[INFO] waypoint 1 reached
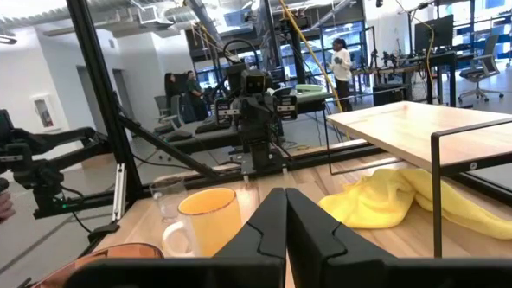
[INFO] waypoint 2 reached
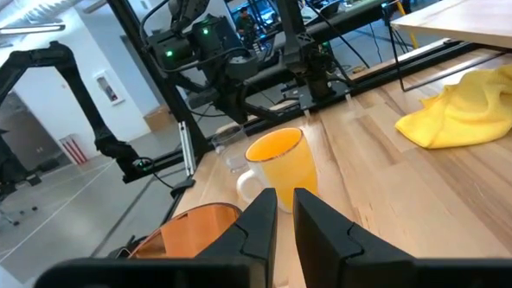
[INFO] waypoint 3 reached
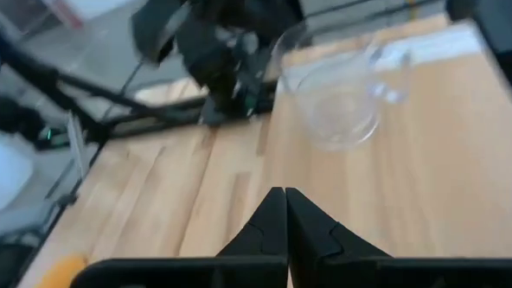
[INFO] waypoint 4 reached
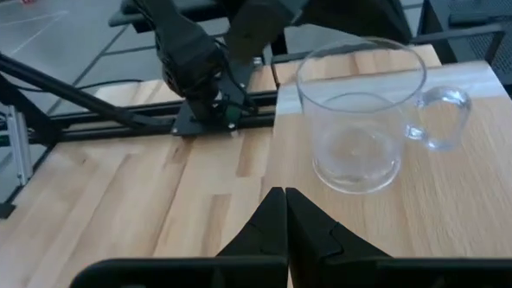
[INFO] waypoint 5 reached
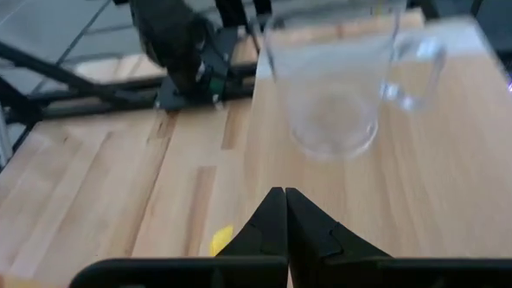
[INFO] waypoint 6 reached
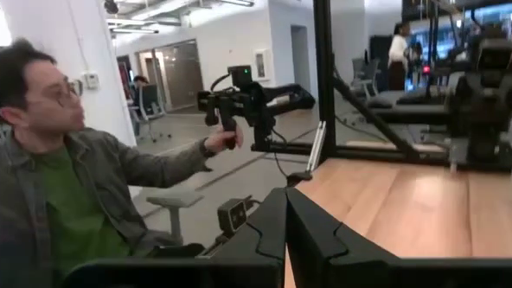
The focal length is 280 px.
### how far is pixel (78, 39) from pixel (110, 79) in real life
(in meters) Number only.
0.381

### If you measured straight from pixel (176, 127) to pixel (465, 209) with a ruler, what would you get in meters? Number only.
4.977

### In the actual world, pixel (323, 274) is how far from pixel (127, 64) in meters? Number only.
5.765

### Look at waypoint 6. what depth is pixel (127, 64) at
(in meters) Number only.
5.126

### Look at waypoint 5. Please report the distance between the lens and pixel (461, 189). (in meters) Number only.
0.167

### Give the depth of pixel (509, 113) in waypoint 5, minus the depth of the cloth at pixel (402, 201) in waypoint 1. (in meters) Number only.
-0.262

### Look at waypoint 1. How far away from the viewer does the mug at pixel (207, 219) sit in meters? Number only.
0.374

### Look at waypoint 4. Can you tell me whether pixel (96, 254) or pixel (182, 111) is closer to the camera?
pixel (96, 254)

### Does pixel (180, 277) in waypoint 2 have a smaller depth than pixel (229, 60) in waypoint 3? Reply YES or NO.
YES

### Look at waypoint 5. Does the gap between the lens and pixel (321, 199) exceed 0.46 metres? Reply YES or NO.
NO

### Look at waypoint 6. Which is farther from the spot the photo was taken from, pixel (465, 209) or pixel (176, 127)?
pixel (176, 127)

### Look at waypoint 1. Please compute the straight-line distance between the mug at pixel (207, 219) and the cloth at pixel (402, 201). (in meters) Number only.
0.314

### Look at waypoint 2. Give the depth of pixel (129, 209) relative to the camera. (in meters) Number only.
2.754

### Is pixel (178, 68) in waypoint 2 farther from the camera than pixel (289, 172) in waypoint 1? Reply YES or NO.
NO

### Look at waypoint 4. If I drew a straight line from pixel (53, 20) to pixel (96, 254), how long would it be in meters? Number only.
4.773

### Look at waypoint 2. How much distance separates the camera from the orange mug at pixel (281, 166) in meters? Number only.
0.355

